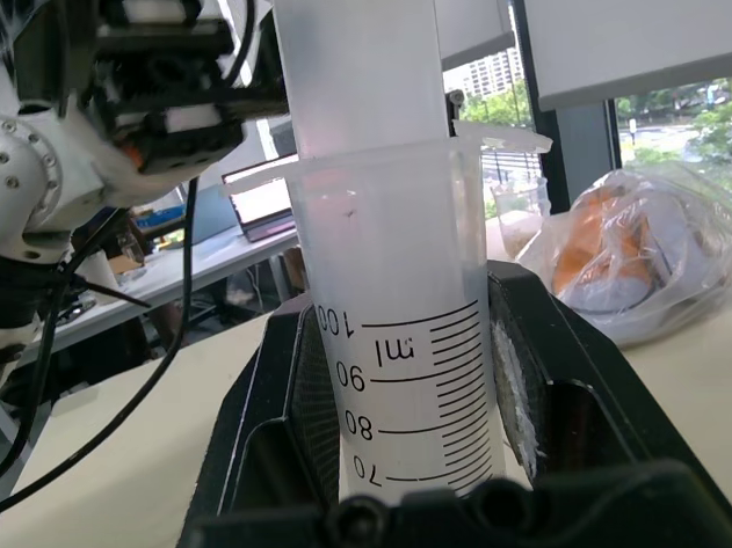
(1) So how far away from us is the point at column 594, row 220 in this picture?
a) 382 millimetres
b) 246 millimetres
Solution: a)
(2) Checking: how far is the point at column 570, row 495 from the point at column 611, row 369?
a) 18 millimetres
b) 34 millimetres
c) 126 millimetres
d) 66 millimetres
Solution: a)
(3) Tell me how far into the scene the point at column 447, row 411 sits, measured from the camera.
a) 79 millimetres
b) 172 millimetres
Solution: a)
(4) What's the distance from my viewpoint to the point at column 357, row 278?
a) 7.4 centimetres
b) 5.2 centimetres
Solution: a)
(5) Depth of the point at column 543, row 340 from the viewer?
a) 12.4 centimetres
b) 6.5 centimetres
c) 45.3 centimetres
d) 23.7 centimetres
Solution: b)
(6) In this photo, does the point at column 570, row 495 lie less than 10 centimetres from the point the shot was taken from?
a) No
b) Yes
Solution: b)
